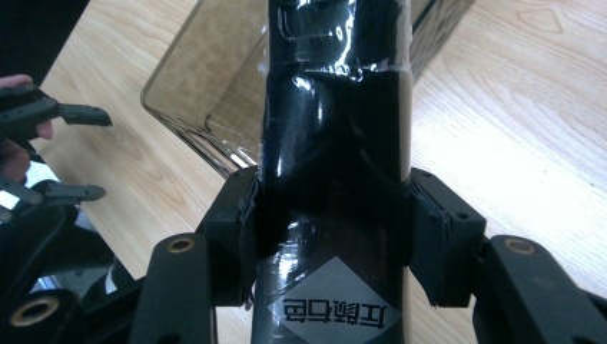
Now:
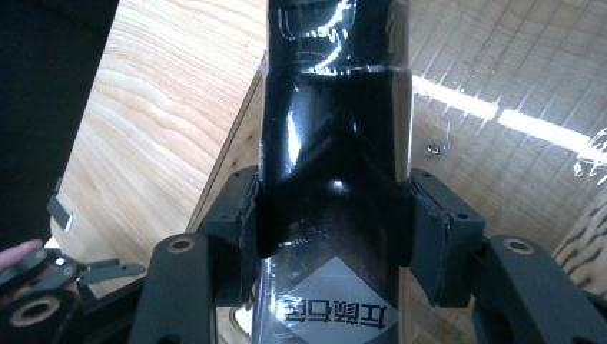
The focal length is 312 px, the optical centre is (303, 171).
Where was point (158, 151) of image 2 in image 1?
[139, 54]
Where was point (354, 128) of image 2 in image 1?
moved
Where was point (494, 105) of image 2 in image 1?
hidden
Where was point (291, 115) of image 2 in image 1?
moved
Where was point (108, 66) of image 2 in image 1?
out of view
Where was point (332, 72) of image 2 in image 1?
moved
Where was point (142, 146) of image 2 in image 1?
[125, 51]
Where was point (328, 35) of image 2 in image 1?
moved
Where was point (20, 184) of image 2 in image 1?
out of view
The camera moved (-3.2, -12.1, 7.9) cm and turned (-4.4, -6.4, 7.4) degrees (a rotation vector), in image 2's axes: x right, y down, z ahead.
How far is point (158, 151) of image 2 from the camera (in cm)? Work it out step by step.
Same point in image 1: (139, 54)
Lens distortion: small
With the camera's turn undone = (139, 54) rotated by (4.4, 6.4, -7.4) degrees = (163, 53)
Shift in y = 53 − 151 = -98 px
Pixels from centre = 53 − 171 = -118 px
Depth = (focal length × move down − pixels from centre × move ahead) / shift = (312 × (-12.1) − (-118) × 7.9) / (-98) = (-3775.2 − (-932.2)) / (-98) = -2843 / (-98) = 29.0 cm
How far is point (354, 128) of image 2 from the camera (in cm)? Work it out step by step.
Same point in image 1: it moved, so can't triangulate
Depth ≈ 7.7 cm
